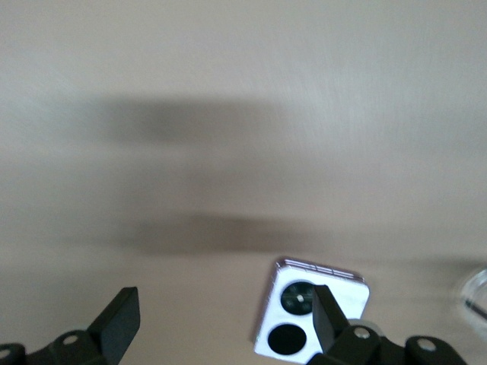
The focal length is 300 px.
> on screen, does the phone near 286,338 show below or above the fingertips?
Below.
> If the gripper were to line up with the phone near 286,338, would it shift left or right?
right
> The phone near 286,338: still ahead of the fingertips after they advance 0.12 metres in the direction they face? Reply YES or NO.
NO.
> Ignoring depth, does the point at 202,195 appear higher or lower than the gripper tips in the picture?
Higher.
